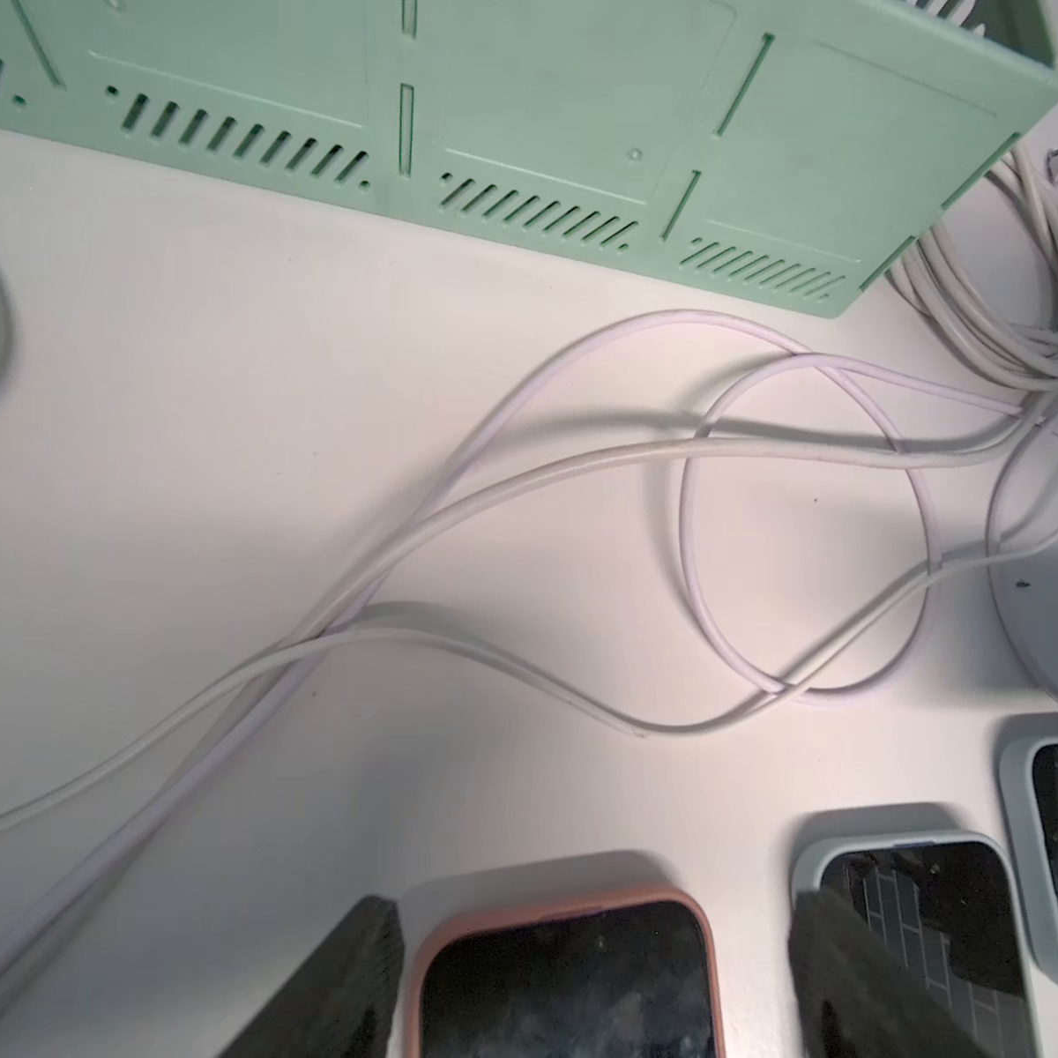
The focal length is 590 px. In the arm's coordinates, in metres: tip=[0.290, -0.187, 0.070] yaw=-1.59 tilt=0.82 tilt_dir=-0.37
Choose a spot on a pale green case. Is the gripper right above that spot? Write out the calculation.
Pale green case: pixel (735, 148)
Going straight down, the gripper lands at: (517, 846)
Gap right in the image ≈ 0.043 m
Gap up in the image ≈ 0.169 m
Image right, in the arm's axes = (cos(yaw), sin(yaw)) = (cos(-1.59), sin(-1.59)) = (-0.019, -1.000)
Image up, in the arm's axes = (-sin(yaw), cos(yaw)) = (1.000, -0.019)
Move = gap right * image right + gap up * image up = 0.043 * (-0.019, -1.000) + 0.169 * (1.000, -0.019) = (0.168, -0.046) m
Target = tip + move = (0.290, -0.187) + (0.168, -0.046) = (0.458, -0.233) m
Distance to move = sqrt(0.168^2 + (-0.046)^2) = 0.174 m
Lined up (within 0.02 m)? 0.174 >= 0.02, so no
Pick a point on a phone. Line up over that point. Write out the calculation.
Phone: pixel (589, 979)
Going straight down, the gripper lands at: (517, 846)
Gap right in the image ≈ 0.017 m
Gap up in the image ≈ -0.027 m
Image right, in the arm's axes = (cos(yaw), sin(yaw)) = (cos(-1.59), sin(-1.59)) = (-0.019, -1.000)
Image up, in the arm's axes = (-sin(yaw), cos(yaw)) = (1.000, -0.019)
Move = gap right * image right + gap up * image up = 0.017 * (-0.019, -1.000) + (-0.027) * (1.000, -0.019) = (-0.027, -0.016) m
Target = tip + move = (0.290, -0.187) + (-0.027, -0.016) = (0.263, -0.203) m
Distance to move = sqrt((-0.027)^2 + (-0.016)^2) = 0.031 m
Lined up to begin with (within 0.02 m)? 0.031 >= 0.02, so no
